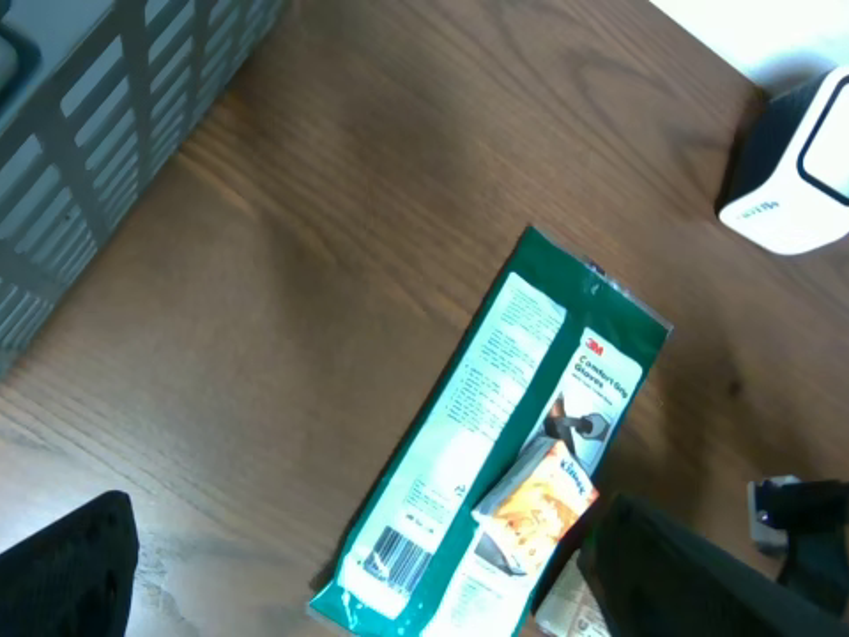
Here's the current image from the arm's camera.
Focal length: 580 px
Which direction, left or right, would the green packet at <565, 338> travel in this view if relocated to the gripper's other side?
left
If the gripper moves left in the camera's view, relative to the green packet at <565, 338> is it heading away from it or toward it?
away from it
